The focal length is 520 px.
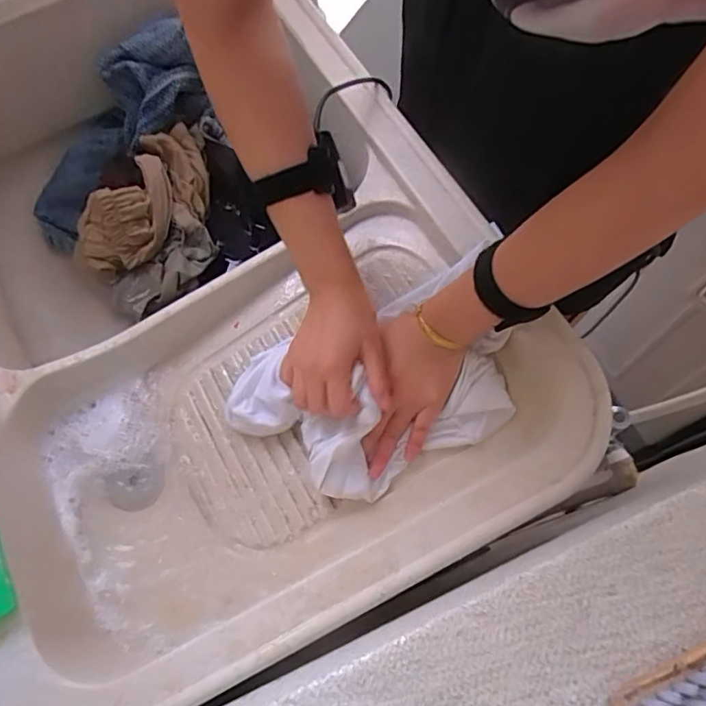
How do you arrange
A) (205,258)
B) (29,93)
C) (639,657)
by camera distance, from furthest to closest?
(29,93) > (205,258) > (639,657)

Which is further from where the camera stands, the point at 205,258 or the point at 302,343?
the point at 205,258

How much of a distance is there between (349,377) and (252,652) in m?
0.236

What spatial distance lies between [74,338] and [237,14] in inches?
19.32

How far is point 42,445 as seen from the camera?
0.542 m

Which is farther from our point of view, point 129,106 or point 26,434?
point 129,106

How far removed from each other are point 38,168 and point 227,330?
47.2 centimetres

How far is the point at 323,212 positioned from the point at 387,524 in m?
0.288

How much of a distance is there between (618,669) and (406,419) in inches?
10.54

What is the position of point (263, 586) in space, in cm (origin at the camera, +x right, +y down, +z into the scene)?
(-8.9, 23.1, 48.4)

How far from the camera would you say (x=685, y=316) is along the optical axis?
89.0cm

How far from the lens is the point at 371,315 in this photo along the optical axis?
1.553 ft

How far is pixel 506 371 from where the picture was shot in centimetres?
49.5

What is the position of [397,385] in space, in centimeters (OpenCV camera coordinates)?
(3.8, 3.3, 48.1)

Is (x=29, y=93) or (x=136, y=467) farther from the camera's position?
(x=29, y=93)

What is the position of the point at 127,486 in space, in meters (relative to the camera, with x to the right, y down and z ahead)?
(-0.244, 0.145, 0.534)

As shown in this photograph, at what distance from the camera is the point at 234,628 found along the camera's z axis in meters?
0.374

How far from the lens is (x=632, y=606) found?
0.264 metres

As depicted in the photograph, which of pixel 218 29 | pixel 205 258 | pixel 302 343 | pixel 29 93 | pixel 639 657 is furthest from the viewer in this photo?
pixel 29 93

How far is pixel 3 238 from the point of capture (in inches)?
29.43

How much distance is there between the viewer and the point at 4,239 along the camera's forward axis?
0.748 meters

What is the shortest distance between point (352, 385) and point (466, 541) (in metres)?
0.160

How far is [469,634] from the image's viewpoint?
10.16 inches
